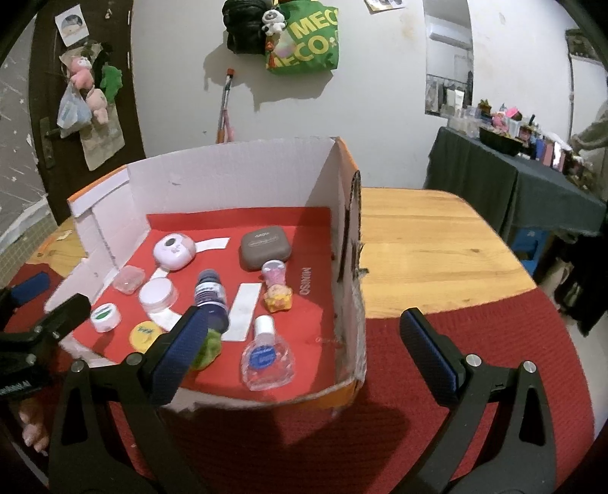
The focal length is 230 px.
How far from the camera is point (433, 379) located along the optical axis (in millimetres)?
67

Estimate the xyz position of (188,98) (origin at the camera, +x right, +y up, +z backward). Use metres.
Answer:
(-0.664, 0.838, -1.067)

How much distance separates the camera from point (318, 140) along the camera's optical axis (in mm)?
221

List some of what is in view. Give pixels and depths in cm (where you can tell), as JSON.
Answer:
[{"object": "clear sanitizer bottle", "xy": [266, 355]}, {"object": "open cardboard box", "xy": [227, 171], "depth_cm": 24.9}, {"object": "dark blue bottle", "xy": [211, 300], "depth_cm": 16.1}, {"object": "wooden table", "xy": [436, 243], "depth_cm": 25.6}, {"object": "brown case", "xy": [265, 247], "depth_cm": 22.3}, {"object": "red mat", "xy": [418, 386], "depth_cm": 12.2}]

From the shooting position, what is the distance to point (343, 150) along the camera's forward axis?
16.7cm

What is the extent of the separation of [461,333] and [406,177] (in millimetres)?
1236

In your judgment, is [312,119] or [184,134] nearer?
[312,119]

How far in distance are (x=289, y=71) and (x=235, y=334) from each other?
1.103 meters

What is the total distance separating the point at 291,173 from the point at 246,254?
3.88 inches

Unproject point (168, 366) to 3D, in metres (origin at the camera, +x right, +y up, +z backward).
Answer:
(-0.048, -0.045, -0.066)

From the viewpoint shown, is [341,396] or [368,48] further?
[368,48]

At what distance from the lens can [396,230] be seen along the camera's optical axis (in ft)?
0.927

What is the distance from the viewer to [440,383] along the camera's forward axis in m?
0.062

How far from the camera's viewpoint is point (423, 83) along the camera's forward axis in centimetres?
87.2

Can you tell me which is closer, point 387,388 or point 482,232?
point 387,388

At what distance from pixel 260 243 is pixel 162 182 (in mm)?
162

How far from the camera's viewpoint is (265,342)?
136 millimetres

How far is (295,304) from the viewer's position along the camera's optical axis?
186mm
